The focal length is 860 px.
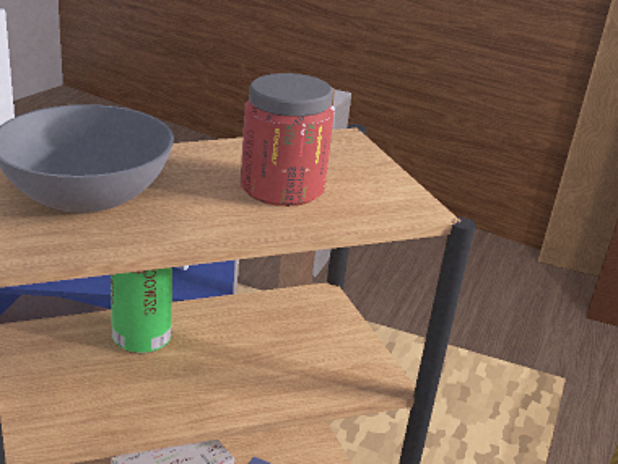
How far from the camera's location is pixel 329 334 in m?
0.982

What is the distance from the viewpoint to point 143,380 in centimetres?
87.4

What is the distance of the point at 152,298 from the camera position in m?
0.878

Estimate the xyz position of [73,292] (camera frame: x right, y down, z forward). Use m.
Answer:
(-0.308, 0.078, 1.097)

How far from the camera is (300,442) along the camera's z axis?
43.87 inches

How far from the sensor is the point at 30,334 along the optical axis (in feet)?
3.021

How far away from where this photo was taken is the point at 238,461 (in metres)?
1.069

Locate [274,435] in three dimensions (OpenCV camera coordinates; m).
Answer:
(-0.045, 0.267, 1.119)

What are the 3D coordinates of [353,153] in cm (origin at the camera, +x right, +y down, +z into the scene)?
(4.5, -8.1, 92.3)

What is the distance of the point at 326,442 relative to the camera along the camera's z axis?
1120 millimetres

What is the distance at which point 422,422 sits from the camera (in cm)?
90.4

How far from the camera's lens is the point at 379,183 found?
865 millimetres
